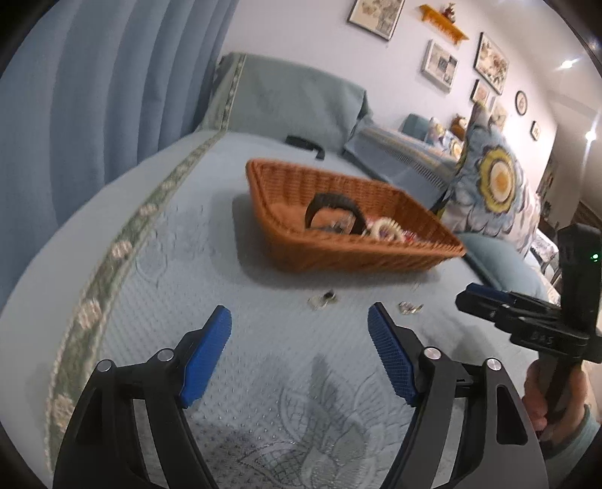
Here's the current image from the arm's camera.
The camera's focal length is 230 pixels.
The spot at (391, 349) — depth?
8.3 cm.
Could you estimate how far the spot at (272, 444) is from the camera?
9.7 cm.
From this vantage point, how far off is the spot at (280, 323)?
17.4 cm.
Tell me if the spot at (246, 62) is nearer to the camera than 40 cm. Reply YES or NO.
NO.
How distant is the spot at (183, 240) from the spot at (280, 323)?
13.5 cm.
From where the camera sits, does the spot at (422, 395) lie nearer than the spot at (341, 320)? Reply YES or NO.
YES.
